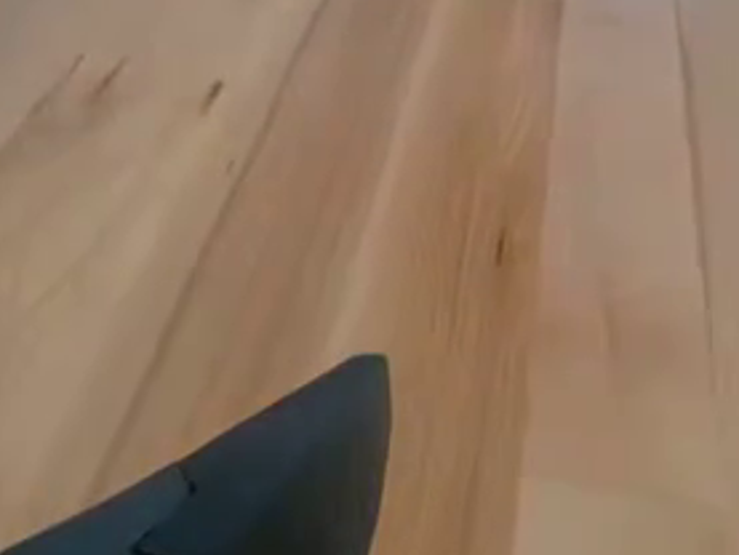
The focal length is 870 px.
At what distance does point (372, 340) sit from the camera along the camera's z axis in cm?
19.4

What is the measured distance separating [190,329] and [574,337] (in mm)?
85

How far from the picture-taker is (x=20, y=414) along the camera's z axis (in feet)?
0.580

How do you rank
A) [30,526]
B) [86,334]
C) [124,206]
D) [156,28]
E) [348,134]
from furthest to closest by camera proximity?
[156,28] → [348,134] → [124,206] → [86,334] → [30,526]

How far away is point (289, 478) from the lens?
0.247 feet

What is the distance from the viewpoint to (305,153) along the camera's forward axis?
234 millimetres

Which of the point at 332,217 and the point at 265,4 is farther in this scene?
the point at 265,4

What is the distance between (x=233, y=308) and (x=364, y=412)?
0.109 metres

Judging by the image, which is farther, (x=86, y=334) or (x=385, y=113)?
(x=385, y=113)

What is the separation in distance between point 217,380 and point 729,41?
22.7cm

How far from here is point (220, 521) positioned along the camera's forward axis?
0.068 m

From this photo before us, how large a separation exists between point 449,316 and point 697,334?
6.2 cm

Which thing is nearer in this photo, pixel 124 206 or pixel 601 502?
pixel 601 502

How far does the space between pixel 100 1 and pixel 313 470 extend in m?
0.225

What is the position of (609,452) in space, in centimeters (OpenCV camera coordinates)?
(5.1, 3.7, 17.9)

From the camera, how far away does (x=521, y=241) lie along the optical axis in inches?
8.63

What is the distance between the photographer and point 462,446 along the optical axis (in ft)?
0.584

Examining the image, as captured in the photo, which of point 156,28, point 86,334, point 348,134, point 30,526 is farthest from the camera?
point 156,28

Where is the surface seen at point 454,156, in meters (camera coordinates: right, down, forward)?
(0.024, -0.034, 0.240)

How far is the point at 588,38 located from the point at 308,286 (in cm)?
14.8

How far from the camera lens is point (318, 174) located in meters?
0.229

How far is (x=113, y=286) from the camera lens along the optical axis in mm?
199

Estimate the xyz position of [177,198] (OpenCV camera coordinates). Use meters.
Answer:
(-0.044, -0.019, 0.218)
